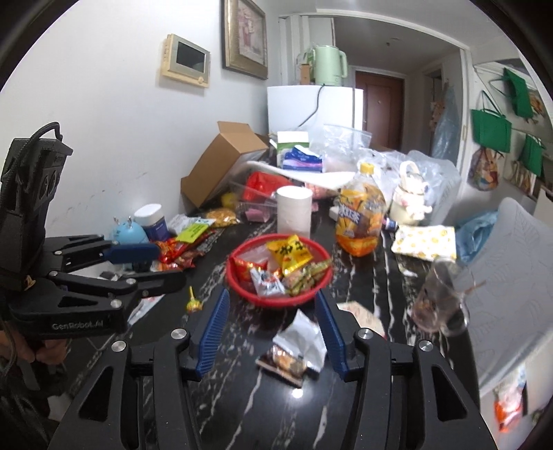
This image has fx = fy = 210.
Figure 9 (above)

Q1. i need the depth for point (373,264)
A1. 43 cm

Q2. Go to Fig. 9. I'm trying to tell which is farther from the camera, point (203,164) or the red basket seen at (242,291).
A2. point (203,164)

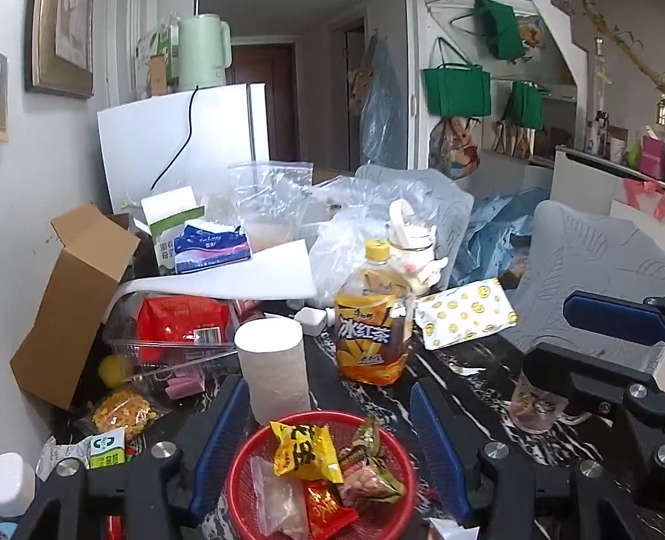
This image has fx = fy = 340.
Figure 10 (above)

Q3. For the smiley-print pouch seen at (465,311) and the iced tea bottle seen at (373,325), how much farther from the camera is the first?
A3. 12 cm

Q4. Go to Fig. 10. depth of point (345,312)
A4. 42 cm

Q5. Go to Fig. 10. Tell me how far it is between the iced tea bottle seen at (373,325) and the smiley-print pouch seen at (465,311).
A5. 21 cm

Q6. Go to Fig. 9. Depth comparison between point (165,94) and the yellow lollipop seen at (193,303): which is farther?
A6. point (165,94)

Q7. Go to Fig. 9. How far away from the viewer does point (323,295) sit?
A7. 11 cm

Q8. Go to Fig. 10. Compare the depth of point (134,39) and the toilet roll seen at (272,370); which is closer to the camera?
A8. the toilet roll seen at (272,370)

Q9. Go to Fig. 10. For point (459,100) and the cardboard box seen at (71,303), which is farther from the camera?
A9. point (459,100)

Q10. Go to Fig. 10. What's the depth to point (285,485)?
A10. 28 cm

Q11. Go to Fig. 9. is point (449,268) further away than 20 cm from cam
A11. yes

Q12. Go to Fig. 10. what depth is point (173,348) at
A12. 44 cm

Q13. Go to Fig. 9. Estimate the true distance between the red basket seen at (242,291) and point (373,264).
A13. 29 cm

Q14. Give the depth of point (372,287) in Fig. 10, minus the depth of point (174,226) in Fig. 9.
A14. -12 cm

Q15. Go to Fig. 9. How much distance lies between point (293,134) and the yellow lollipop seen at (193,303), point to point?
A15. 72 cm

